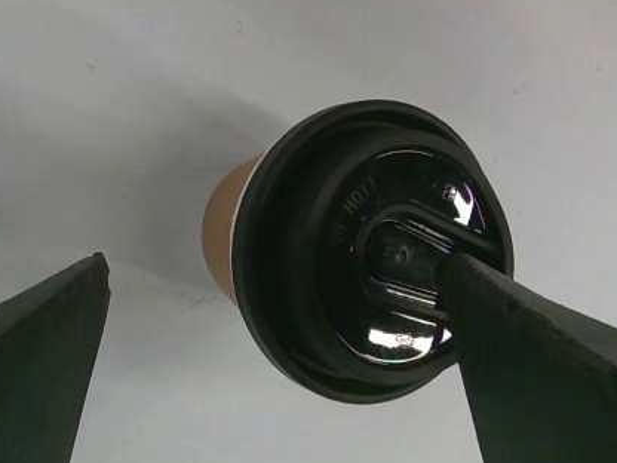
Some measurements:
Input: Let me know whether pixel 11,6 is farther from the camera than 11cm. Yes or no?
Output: Yes.
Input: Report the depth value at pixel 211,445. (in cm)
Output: 24.9
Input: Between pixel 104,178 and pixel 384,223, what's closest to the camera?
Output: pixel 384,223
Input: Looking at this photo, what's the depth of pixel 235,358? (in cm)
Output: 25.1
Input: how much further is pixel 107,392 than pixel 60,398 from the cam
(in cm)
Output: 11.3
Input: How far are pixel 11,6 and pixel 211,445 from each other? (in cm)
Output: 19.3
